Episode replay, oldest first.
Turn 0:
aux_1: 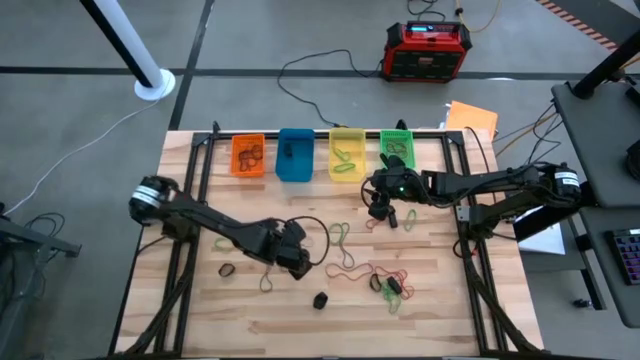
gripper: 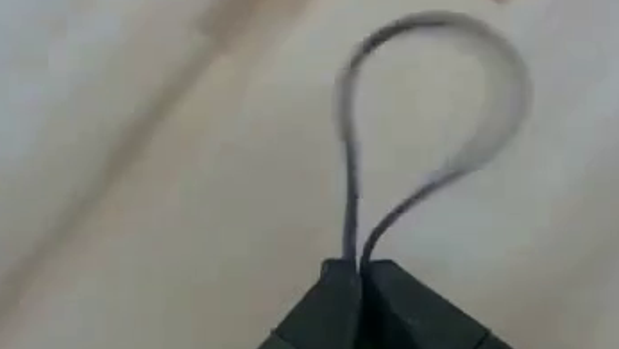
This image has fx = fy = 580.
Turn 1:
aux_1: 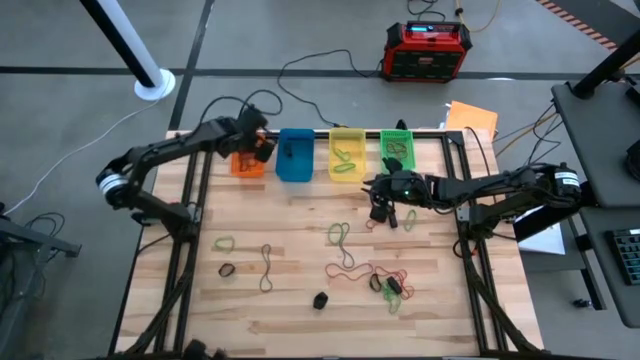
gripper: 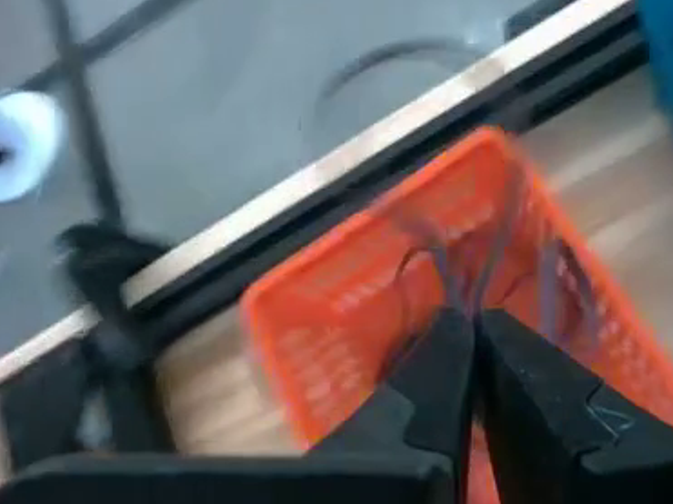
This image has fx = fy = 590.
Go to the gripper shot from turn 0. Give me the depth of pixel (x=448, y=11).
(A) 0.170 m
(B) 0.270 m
A
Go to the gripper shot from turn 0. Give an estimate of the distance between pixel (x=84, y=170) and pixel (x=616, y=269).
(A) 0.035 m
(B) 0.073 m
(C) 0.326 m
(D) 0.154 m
D
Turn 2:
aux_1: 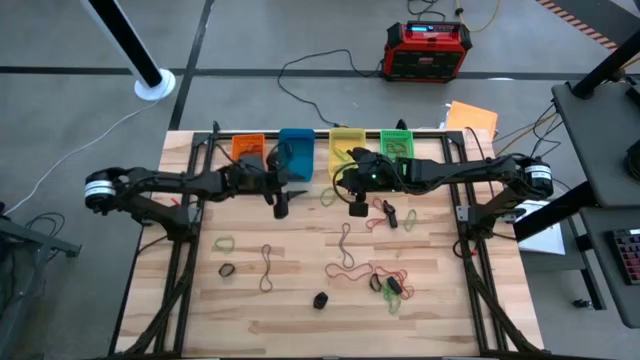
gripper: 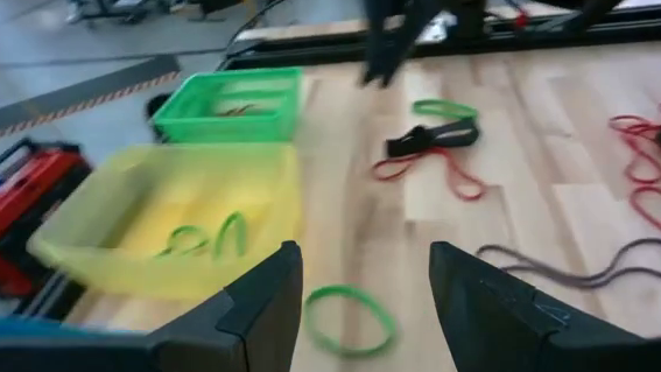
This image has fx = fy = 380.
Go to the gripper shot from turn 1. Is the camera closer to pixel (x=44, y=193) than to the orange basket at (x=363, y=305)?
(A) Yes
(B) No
B
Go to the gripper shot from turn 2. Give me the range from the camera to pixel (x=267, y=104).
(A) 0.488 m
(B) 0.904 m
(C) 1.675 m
A
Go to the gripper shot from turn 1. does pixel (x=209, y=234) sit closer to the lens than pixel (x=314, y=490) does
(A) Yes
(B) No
B
